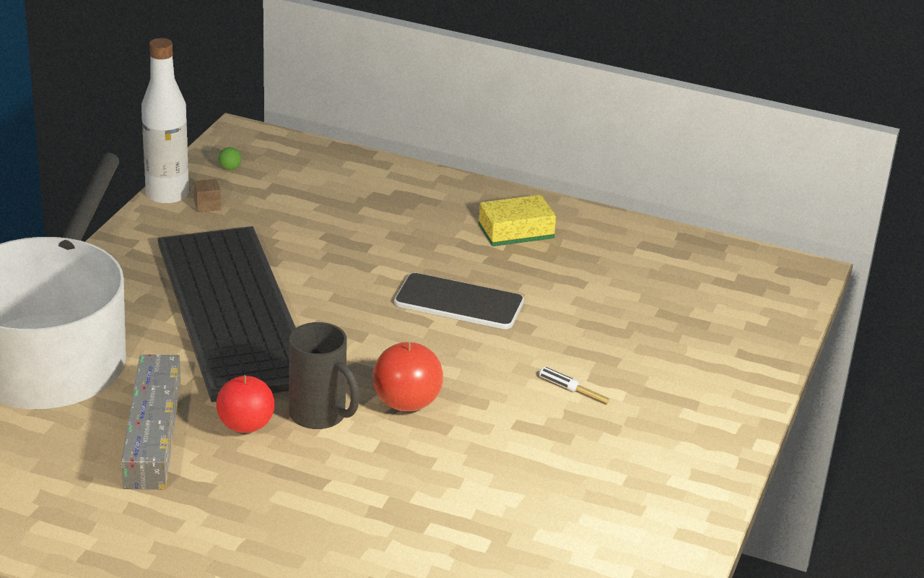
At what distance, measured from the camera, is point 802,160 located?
2637 mm

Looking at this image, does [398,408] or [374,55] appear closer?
[398,408]

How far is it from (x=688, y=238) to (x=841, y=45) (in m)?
2.291

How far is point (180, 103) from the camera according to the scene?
249.0 cm

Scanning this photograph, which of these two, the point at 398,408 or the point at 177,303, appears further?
the point at 177,303

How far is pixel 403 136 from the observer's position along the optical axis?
9.423 feet

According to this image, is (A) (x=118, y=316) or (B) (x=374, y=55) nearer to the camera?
(A) (x=118, y=316)

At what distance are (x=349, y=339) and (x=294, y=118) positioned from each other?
28.34 inches

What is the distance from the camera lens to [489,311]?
7.745 ft

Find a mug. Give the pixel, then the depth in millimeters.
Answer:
[320, 376], 2111 millimeters

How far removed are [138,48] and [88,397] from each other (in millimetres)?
2416

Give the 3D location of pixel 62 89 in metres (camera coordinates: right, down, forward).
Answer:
(-0.928, -0.464, 4.269)

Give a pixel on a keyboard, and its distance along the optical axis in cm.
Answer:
(230, 306), 232.3 cm

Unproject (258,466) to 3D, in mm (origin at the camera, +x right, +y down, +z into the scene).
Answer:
(-232, 202, 2091)

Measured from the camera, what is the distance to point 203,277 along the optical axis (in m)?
2.375

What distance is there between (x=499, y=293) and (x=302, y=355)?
38.3 cm

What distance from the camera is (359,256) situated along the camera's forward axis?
2.466 metres

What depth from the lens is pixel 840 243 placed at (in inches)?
105.65

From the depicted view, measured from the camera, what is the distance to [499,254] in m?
2.489
